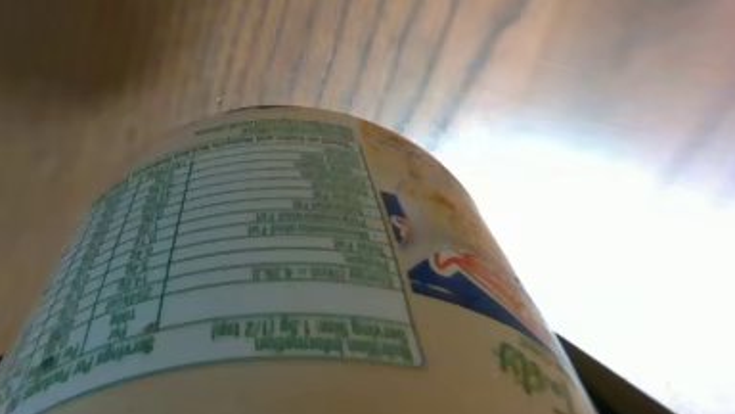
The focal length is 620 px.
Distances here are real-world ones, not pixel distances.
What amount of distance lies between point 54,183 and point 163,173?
0.110 metres

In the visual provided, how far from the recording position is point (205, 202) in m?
0.074

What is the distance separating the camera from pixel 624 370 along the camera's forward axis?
0.798 feet

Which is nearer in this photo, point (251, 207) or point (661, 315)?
point (251, 207)

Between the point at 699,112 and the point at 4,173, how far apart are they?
0.214 m

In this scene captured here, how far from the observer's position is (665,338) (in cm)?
24.1

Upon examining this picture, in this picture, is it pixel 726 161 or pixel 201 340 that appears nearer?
pixel 201 340

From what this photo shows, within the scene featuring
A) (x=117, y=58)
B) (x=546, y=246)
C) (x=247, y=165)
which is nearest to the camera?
(x=247, y=165)

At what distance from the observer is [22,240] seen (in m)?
0.176

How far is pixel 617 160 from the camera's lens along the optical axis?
21.1cm

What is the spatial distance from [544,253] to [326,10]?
108 mm

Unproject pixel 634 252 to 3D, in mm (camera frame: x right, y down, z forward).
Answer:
(88, 14, 225)

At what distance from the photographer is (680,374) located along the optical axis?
249 millimetres

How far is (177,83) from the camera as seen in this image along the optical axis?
0.170 metres

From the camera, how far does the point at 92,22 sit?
15.9cm

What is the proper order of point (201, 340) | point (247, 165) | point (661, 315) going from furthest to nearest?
point (661, 315) → point (247, 165) → point (201, 340)

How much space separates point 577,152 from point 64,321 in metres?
0.175

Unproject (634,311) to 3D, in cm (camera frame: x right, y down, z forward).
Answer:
(9.1, 3.5, 23.4)

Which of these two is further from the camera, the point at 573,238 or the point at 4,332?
the point at 573,238

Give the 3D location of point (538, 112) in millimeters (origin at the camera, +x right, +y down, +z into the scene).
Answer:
(52, -29, 199)

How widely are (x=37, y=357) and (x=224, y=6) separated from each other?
12.4 centimetres

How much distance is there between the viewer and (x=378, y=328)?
6.2cm

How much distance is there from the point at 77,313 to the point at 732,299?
0.777 ft
